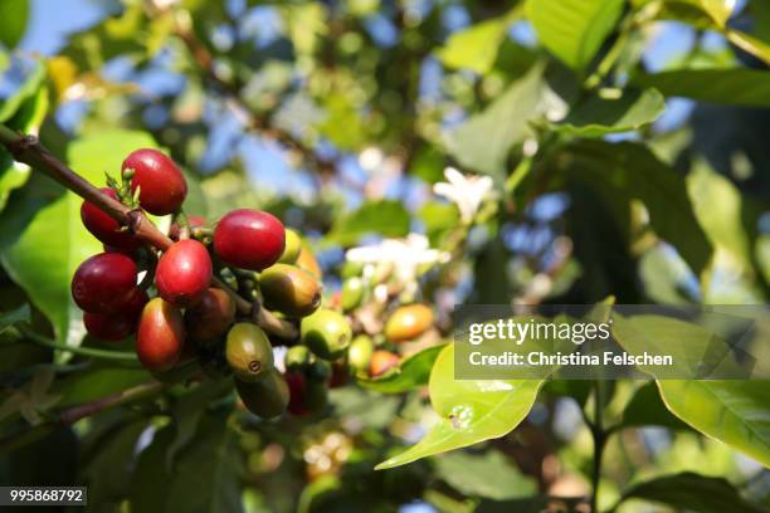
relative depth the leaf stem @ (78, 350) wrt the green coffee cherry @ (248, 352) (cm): 3.9
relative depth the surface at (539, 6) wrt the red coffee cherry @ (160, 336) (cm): 10.0
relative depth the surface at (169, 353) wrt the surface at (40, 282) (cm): -5.6
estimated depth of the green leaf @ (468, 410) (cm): 25.2
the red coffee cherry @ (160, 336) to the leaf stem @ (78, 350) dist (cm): 5.5
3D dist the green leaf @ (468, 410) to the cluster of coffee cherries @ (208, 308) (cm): 5.9
